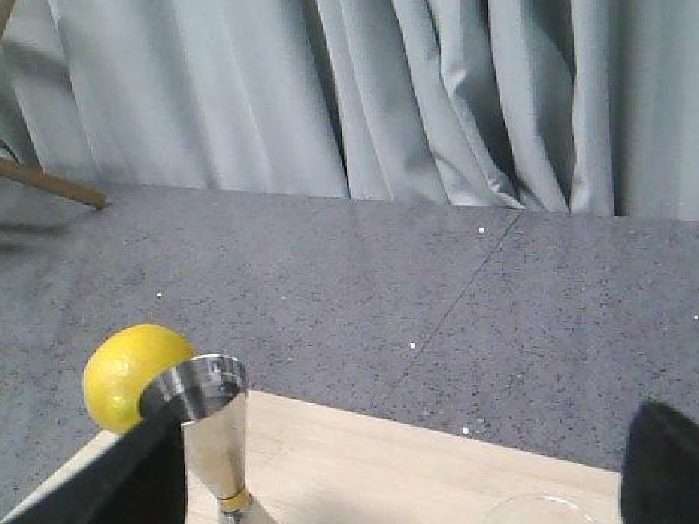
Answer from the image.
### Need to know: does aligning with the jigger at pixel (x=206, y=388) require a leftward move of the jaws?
yes

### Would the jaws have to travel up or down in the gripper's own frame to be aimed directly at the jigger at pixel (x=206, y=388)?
down

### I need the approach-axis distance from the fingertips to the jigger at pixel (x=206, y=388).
18.2 cm

